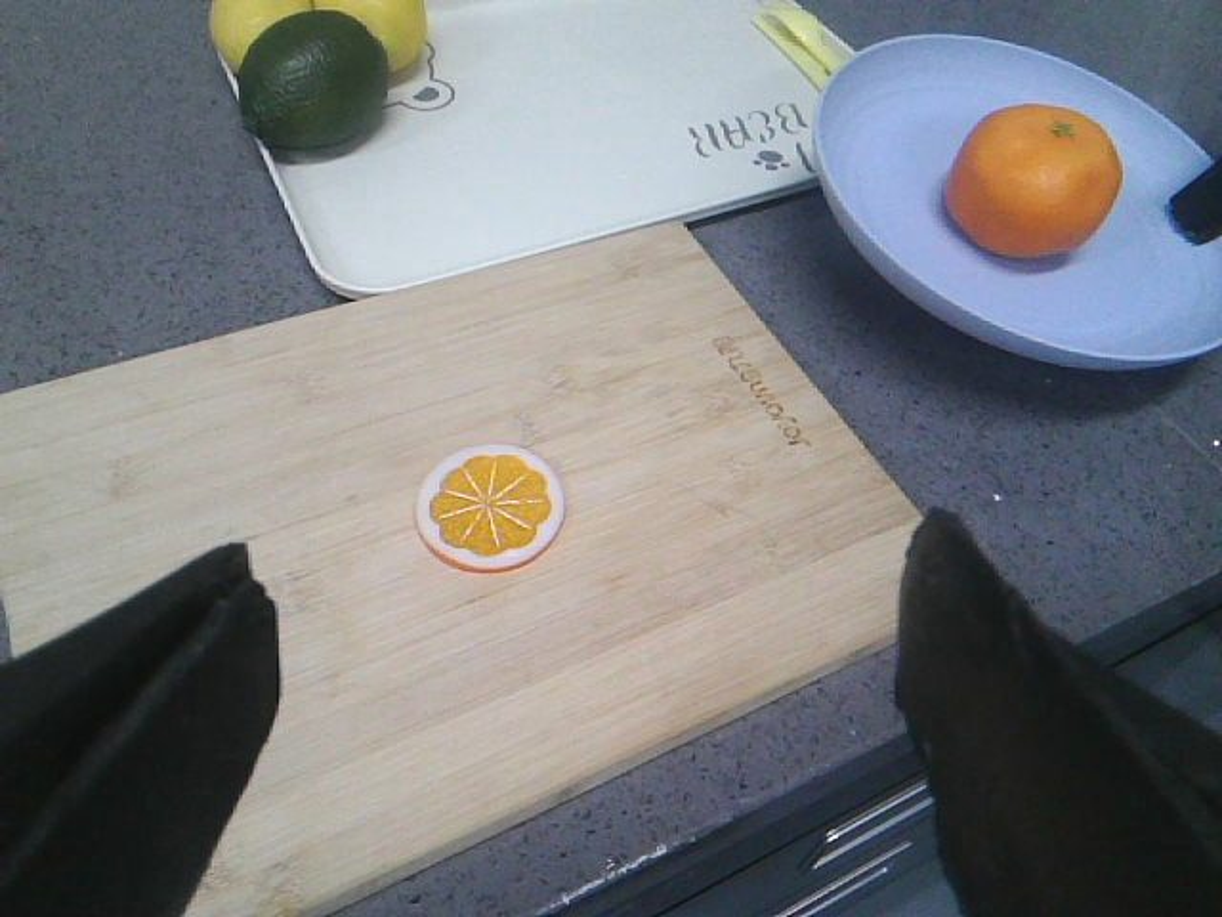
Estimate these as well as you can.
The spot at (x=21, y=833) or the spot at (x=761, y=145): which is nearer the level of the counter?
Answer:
The spot at (x=761, y=145)
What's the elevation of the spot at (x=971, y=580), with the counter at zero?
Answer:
233 mm
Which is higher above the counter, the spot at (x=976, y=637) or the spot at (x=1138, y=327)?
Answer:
The spot at (x=976, y=637)
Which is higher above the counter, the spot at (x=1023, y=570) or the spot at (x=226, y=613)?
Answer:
The spot at (x=226, y=613)
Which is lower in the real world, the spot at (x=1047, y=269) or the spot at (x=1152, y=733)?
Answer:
The spot at (x=1047, y=269)
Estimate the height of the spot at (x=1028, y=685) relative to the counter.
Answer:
237 mm
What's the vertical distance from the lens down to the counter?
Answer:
312 mm
